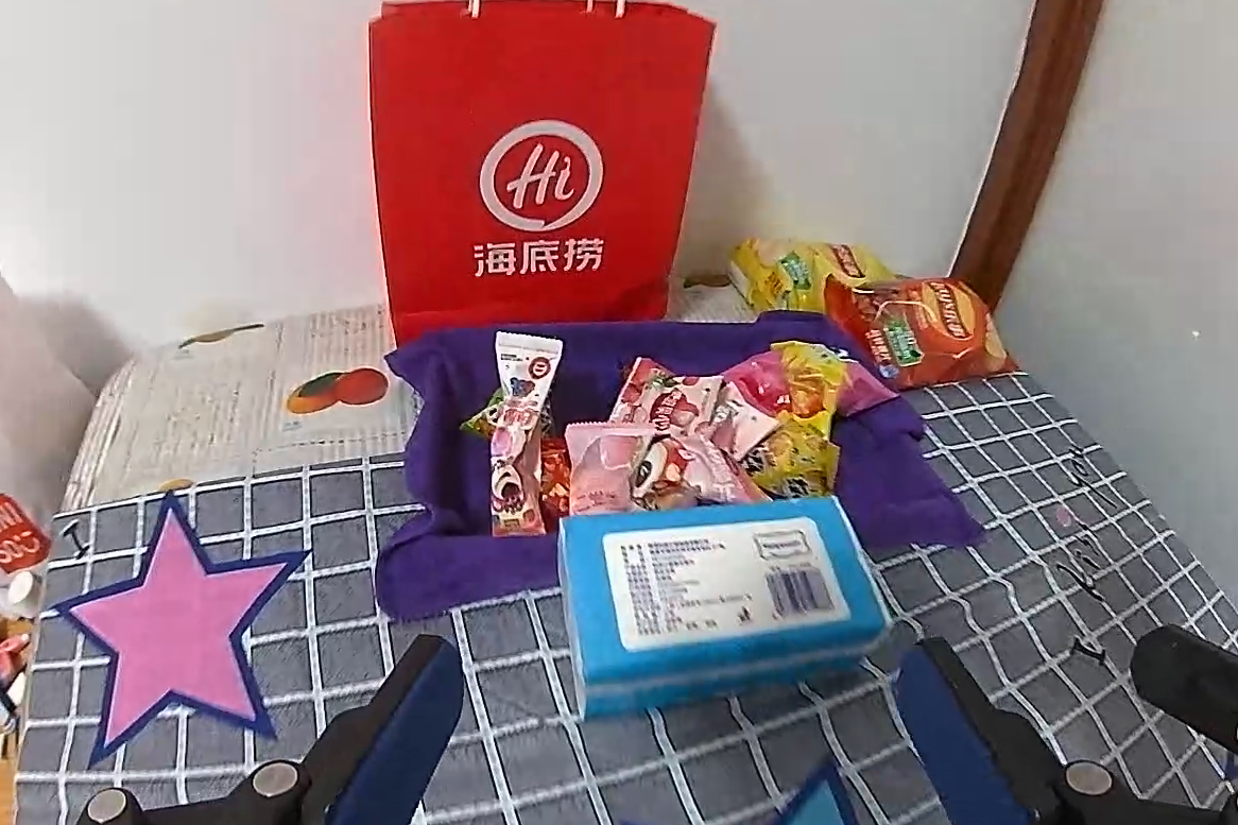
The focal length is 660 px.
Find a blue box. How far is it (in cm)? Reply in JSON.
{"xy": [712, 598], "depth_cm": 30.6}
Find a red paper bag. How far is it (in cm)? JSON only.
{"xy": [535, 129], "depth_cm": 37.6}
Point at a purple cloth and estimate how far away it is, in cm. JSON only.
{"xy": [447, 560], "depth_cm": 32.9}
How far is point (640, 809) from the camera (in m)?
0.28
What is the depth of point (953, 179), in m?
0.69
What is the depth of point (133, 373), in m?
0.42
